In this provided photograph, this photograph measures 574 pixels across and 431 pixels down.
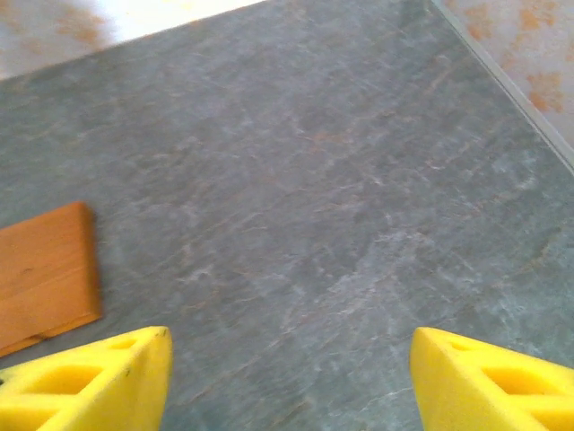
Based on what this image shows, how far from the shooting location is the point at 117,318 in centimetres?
30.9

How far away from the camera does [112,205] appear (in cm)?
36.6

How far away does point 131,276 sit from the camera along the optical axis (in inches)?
12.84

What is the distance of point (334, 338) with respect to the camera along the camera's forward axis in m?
0.280

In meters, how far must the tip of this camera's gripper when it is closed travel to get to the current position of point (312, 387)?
0.199

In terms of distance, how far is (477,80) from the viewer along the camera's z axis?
1.269 feet

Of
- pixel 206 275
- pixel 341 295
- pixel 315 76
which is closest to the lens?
pixel 341 295

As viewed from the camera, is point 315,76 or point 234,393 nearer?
point 234,393

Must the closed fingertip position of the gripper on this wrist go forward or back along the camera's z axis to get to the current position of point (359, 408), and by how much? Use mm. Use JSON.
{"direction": "forward", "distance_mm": 163}

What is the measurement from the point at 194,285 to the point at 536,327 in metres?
0.281

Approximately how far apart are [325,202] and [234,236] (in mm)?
92

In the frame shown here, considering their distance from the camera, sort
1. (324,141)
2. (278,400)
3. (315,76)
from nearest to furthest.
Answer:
1. (278,400)
2. (324,141)
3. (315,76)

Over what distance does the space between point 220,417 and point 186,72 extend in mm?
392

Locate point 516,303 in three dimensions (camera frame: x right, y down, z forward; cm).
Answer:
(17.9, 7.2, 27.6)

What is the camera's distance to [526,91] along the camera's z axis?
423mm

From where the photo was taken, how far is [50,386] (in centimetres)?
7.0

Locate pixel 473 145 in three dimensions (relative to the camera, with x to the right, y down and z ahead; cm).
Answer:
(18.3, -6.7, 34.8)

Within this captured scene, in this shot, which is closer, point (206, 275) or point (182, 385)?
point (182, 385)

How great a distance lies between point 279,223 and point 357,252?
3.06 inches

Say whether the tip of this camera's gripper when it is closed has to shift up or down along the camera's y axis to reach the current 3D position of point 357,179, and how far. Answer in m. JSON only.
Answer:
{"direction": "up", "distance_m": 0.068}

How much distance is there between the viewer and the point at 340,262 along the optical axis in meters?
0.309

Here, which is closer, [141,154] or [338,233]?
[338,233]

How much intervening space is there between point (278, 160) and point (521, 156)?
0.238m

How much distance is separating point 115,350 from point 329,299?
234 mm

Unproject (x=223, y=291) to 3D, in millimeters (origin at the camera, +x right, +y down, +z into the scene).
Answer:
(-59, 69, 309)

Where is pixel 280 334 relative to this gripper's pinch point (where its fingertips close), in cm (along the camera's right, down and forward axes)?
(-0.9, 6.5, 19.3)

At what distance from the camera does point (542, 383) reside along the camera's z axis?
0.066 m
